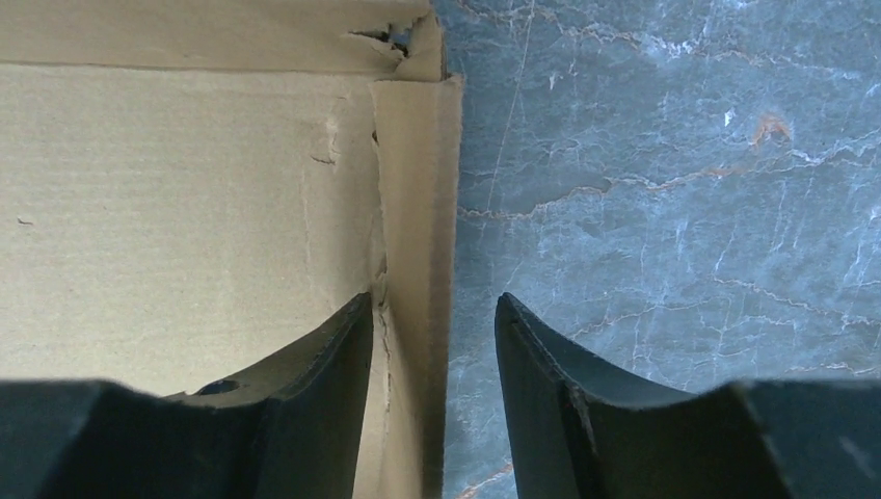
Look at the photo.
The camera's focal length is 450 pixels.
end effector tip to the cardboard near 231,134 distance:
7.9cm.
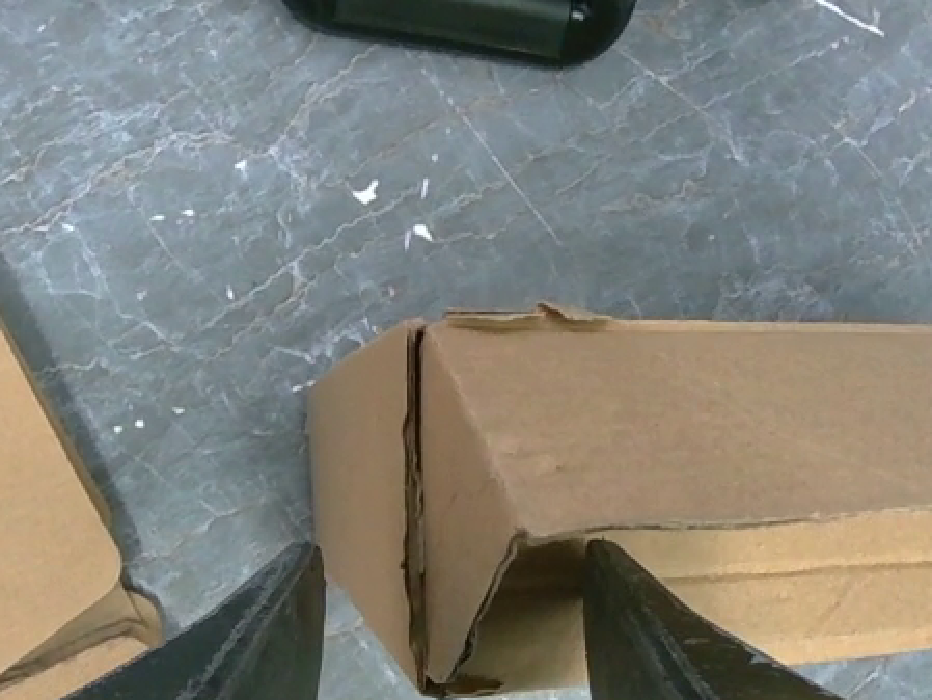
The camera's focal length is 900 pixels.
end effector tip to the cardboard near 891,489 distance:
7.1cm.
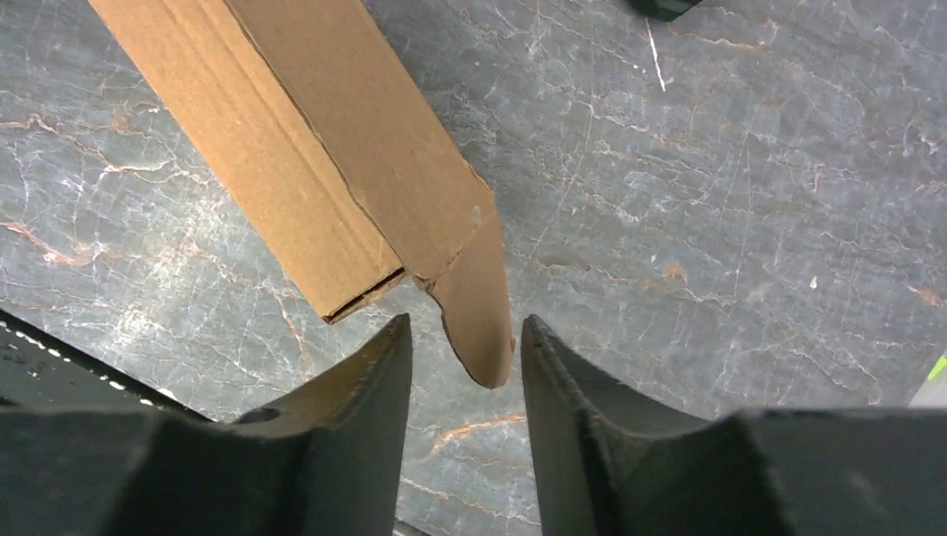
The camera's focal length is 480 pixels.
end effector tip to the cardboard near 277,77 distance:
8.5cm.
